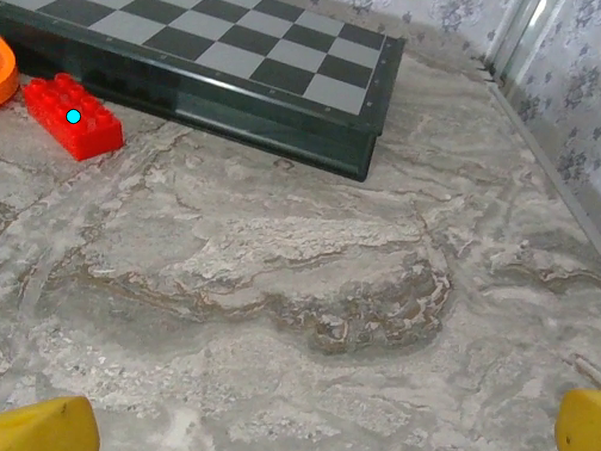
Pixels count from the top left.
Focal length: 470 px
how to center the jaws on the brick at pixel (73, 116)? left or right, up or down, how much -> left: 15.0 centimeters and up: 2.1 centimeters
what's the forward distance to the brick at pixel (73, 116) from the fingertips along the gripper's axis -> roughly 21.5 centimeters
